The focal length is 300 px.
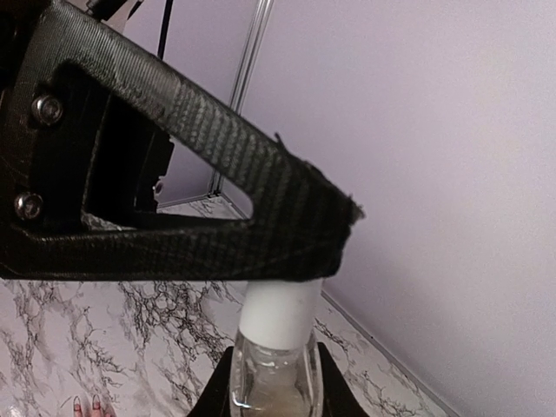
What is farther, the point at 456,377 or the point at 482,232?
the point at 456,377

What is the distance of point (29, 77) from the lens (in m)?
0.048

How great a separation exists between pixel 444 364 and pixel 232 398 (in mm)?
656

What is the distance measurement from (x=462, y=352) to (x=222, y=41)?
92.4 cm

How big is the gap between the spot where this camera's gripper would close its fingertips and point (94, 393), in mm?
445

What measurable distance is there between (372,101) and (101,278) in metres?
0.604

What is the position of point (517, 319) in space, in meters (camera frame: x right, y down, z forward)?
(0.452, 0.207, 0.389)

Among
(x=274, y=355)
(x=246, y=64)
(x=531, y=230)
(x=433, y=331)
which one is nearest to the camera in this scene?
(x=274, y=355)

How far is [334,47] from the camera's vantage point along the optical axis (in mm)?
594

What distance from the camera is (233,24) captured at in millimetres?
689

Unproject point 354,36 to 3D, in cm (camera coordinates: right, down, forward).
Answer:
(18.0, -36.4, 55.6)

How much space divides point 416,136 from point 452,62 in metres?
0.160

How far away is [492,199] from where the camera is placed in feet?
1.371

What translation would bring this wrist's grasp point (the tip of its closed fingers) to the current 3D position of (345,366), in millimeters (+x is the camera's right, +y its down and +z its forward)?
(151, 272, 440)

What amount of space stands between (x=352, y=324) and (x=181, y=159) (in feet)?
2.050

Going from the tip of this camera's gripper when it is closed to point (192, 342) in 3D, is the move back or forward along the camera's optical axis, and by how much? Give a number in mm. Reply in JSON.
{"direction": "forward", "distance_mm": 398}

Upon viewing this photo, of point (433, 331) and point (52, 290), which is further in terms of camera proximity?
point (433, 331)

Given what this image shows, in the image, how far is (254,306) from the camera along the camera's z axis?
6.3 cm

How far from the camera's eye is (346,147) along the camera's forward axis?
24.55 inches

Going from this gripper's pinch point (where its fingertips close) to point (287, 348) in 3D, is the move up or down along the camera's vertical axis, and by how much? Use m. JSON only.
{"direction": "up", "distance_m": 0.019}

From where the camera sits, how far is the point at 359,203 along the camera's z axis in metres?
0.622

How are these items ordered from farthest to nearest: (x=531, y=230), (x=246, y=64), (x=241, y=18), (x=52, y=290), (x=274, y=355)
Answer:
1. (x=246, y=64)
2. (x=241, y=18)
3. (x=52, y=290)
4. (x=531, y=230)
5. (x=274, y=355)

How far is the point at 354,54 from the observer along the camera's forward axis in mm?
566

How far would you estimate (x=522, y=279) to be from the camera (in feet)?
1.257

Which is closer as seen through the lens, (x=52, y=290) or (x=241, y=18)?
(x=52, y=290)

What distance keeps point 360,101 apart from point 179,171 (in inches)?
20.71

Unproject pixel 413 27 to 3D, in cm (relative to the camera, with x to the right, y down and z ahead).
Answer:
(27.6, -34.4, 46.1)
